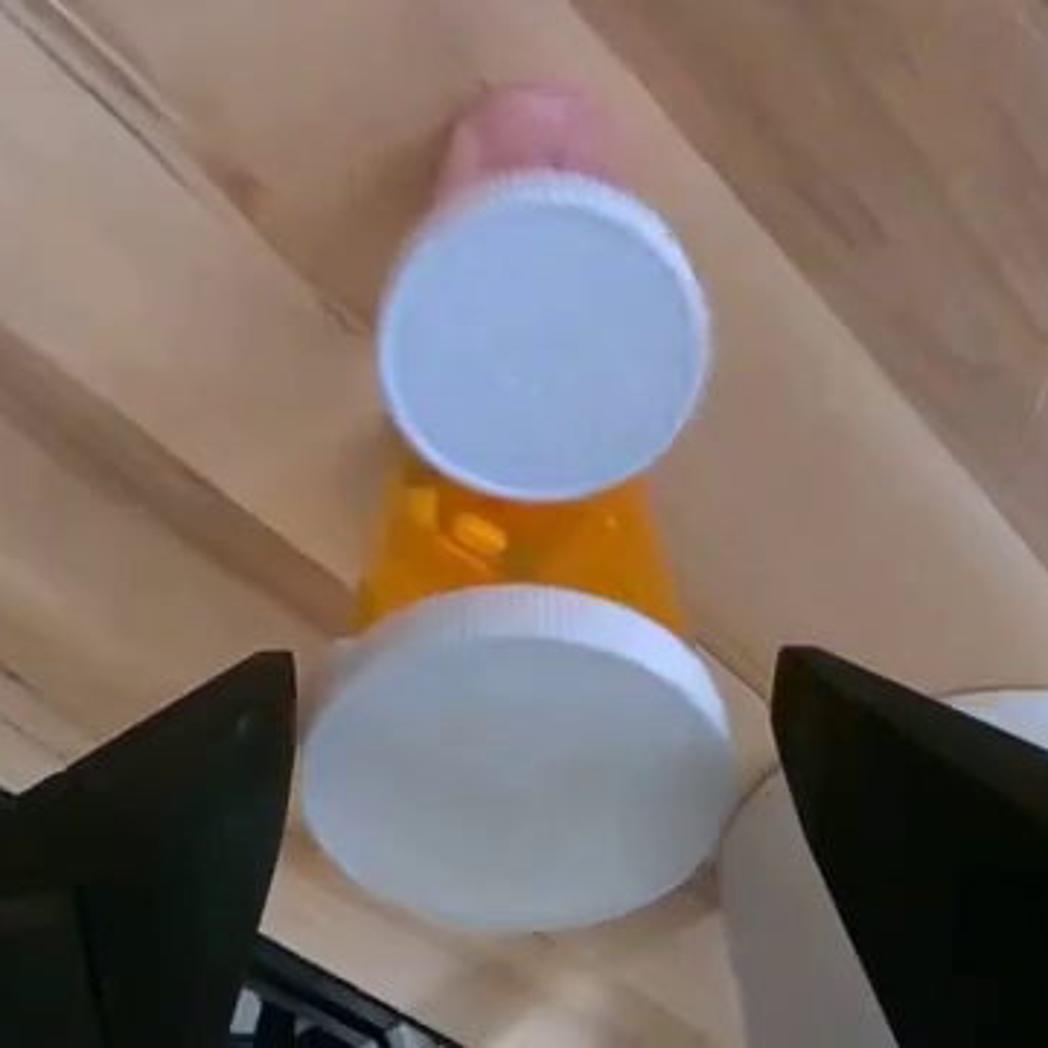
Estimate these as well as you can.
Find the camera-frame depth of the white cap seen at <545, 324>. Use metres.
It's 0.072 metres away.
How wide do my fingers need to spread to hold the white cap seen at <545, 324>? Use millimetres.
Somewhere near 25 millimetres.
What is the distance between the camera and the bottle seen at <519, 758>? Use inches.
I'd estimate 3.6 inches.
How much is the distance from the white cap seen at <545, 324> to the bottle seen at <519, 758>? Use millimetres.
Just about 43 millimetres.
